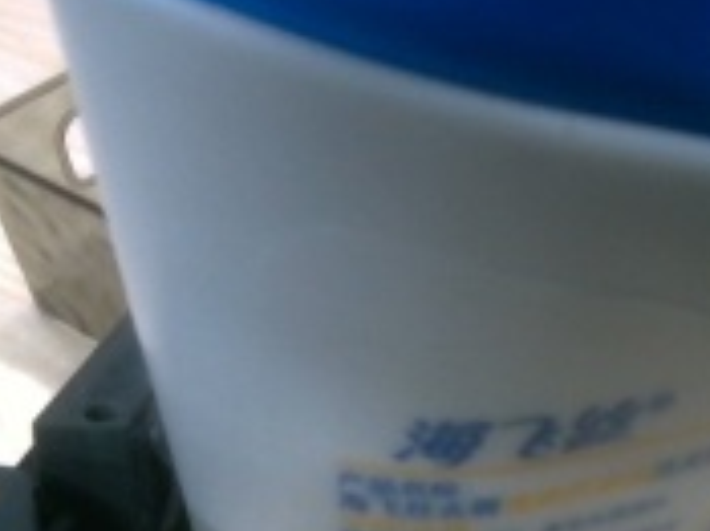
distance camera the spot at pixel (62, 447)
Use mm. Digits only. 72
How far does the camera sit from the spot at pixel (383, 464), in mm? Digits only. 55
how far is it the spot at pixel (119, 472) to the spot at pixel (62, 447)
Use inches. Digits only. 0.2
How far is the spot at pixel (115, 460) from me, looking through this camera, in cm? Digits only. 7.1
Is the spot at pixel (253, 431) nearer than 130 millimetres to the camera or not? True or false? true
